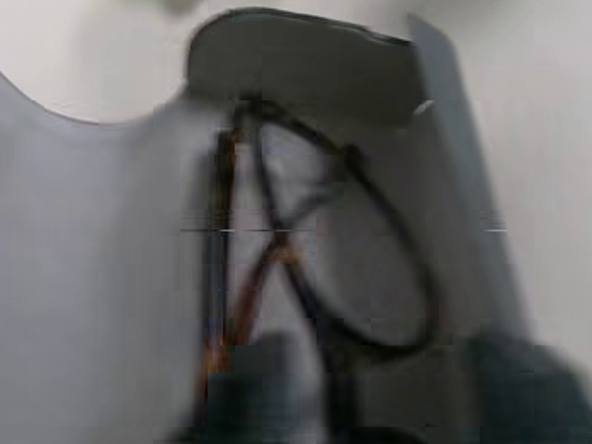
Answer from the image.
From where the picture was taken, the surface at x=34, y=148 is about 16 centimetres away.
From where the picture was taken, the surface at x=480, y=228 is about 15 centimetres away.
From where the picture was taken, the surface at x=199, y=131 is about 17 centimetres away.
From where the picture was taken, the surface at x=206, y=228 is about 16 centimetres away.
